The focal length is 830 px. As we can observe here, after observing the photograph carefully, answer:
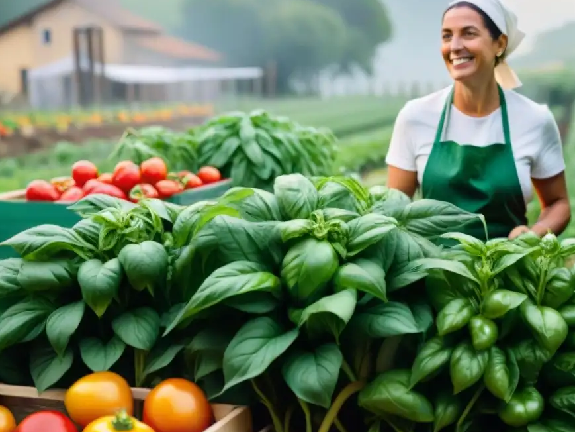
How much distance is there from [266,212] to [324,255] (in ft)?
0.63

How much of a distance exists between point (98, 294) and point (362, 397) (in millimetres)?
453

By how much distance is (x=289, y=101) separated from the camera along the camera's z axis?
21.4 ft

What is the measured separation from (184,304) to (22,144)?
153 inches

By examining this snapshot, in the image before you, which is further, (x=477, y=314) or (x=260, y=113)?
(x=260, y=113)

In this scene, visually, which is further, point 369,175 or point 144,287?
point 369,175

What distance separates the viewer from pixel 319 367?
1.21m

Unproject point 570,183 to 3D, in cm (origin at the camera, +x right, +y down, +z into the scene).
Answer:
(212, -24, 615)

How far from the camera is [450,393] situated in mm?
1238

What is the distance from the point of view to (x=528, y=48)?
6.05m

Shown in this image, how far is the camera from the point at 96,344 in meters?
1.43

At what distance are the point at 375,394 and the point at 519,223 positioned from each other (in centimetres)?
124

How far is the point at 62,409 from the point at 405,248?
640mm

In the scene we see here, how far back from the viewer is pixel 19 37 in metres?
5.61

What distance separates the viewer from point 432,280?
1.29m

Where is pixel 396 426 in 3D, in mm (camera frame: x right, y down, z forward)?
(168, 323, 1269)

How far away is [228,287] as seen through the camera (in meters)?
1.23

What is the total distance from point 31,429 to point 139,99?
4.94 metres

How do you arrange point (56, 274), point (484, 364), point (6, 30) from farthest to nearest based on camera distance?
point (6, 30)
point (56, 274)
point (484, 364)

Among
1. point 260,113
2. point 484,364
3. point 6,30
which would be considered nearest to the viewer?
point 484,364

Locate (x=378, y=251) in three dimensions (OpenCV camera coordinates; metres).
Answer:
(0.14, 0.06, 1.30)

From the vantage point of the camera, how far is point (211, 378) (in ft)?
4.49

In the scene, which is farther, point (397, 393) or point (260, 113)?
point (260, 113)
